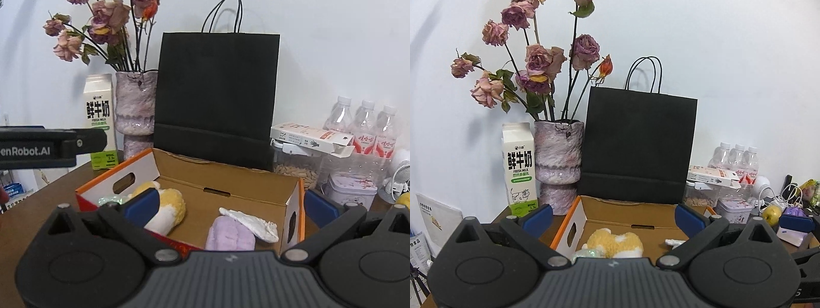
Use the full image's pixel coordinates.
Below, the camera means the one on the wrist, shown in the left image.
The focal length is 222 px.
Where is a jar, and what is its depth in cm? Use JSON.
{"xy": [295, 164], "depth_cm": 43.3}
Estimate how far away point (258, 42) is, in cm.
37.3
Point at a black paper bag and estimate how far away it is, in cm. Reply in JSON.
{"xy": [215, 90], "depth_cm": 42.2}
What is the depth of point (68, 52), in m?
0.35
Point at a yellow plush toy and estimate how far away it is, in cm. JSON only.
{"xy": [172, 208], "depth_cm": 31.2}
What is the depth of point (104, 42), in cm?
37.0
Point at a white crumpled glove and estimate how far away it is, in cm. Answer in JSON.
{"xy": [251, 222], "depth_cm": 30.6}
